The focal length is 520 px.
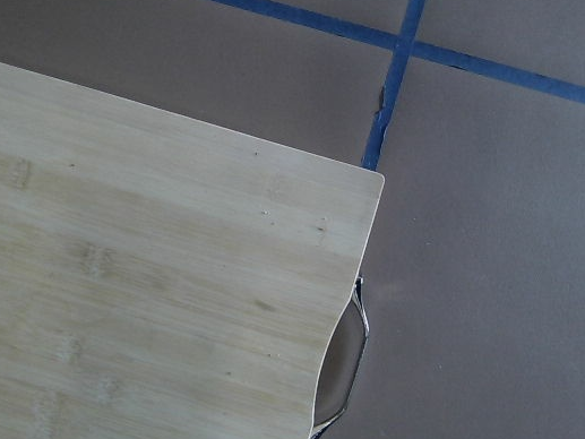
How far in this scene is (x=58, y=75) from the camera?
0.336m

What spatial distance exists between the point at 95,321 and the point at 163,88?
6.03 inches

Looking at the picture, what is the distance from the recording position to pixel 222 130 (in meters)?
0.327

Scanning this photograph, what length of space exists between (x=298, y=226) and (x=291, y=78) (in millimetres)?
97

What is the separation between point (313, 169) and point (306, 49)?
3.17 inches

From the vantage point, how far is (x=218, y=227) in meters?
0.321

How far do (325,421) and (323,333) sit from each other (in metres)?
0.060

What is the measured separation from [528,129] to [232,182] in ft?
0.636

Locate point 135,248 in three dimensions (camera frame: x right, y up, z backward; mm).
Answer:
(-96, -18, -319)

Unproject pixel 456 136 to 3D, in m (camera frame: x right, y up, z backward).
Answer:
(0.106, 0.054, -0.341)

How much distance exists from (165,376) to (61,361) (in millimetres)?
64

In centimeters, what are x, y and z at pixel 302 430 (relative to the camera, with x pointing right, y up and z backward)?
(0.6, -13.0, -32.2)

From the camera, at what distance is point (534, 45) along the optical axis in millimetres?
342

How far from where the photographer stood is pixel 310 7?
1.118 feet

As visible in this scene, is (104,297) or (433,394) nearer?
(104,297)

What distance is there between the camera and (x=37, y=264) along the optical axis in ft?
1.038

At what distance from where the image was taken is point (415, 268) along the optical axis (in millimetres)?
339

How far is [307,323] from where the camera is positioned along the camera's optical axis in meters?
0.322

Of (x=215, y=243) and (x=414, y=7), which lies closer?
(x=215, y=243)

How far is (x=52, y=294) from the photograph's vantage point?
316mm

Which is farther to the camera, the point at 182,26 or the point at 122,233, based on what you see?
the point at 182,26
